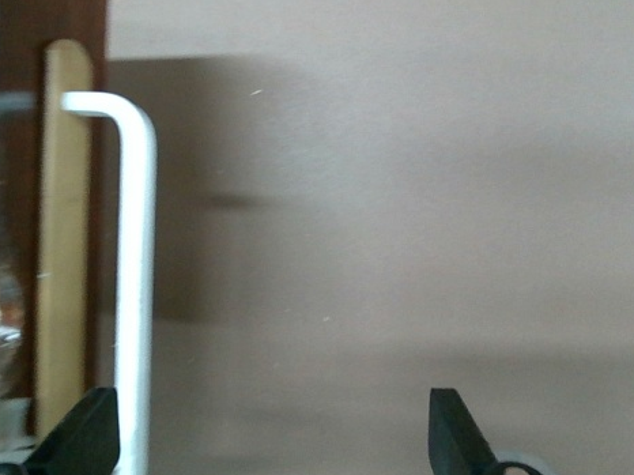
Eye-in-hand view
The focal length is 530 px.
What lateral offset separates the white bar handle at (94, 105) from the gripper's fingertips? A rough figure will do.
It's 7 cm left.

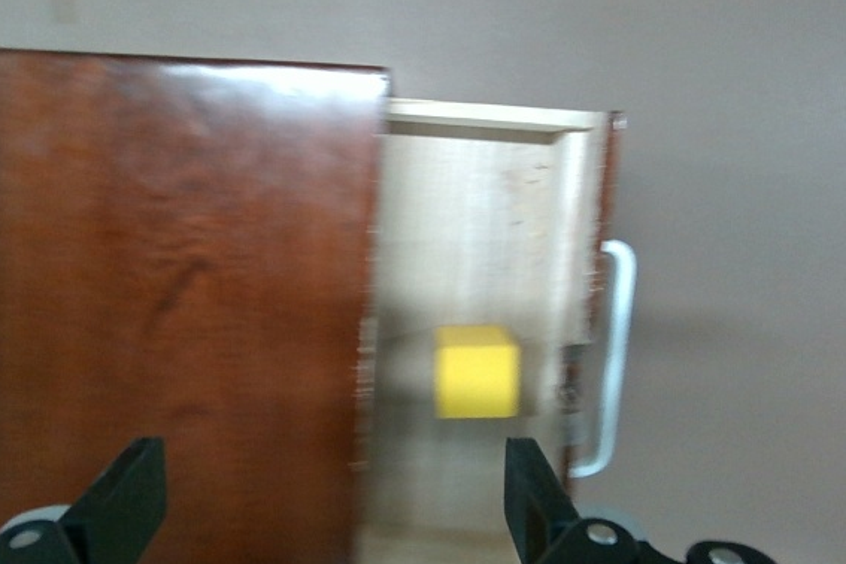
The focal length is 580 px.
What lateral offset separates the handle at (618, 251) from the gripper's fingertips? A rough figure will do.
It's 17 cm right.

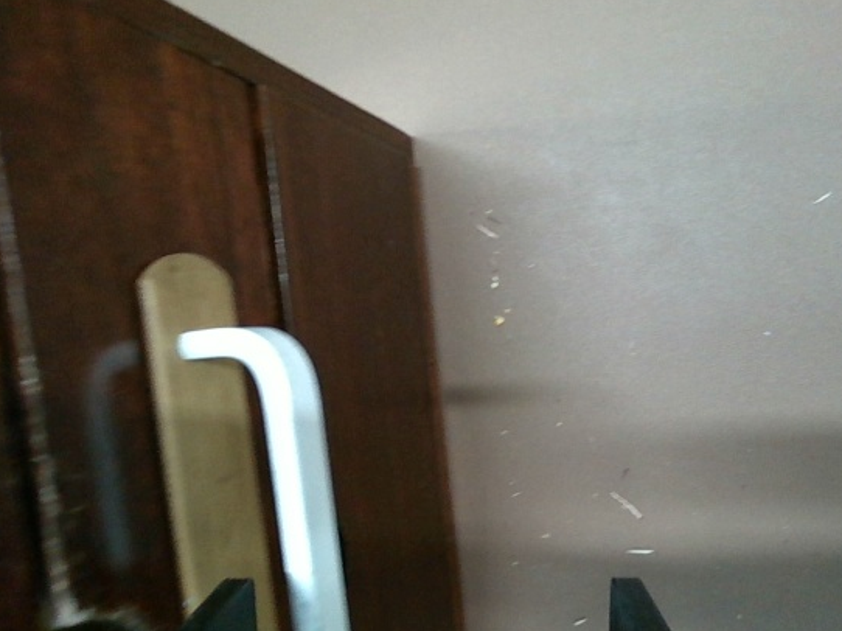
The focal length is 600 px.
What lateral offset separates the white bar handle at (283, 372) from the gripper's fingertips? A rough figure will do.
It's 3 cm left.

